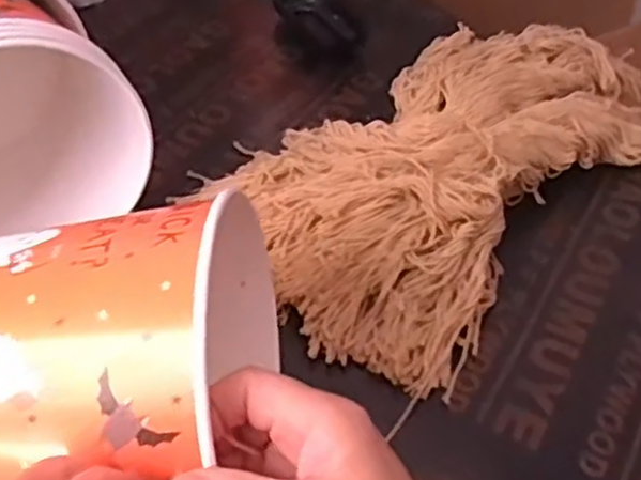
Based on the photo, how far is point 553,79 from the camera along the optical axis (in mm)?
592

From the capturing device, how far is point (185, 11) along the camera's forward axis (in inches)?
31.30

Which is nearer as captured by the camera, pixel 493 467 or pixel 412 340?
pixel 493 467

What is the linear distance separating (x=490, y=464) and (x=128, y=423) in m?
0.21

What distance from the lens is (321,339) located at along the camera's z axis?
1.593ft

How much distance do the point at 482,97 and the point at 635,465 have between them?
27.0cm

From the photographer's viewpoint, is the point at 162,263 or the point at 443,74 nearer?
the point at 162,263

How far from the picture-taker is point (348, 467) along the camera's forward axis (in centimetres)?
29.8

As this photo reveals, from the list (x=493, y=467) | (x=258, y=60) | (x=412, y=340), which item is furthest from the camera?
(x=258, y=60)

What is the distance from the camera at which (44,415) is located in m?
0.32

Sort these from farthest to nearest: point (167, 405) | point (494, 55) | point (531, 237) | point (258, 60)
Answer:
point (258, 60) > point (494, 55) > point (531, 237) > point (167, 405)

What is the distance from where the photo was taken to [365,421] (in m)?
0.32

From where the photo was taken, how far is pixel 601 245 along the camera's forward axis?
55.5cm

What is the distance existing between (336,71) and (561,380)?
0.37m

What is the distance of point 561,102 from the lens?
59.6cm

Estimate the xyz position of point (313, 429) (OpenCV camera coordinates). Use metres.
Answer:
(-0.003, 0.073, 0.310)

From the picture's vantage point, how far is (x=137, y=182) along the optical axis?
0.52 m

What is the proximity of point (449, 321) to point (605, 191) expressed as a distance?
0.20 meters

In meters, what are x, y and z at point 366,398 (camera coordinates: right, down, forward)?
(0.028, 0.095, 0.480)

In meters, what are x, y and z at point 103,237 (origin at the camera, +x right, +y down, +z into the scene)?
(-0.095, -0.001, 0.351)

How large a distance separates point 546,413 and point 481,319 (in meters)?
0.07

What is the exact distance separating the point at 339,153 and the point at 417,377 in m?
0.17
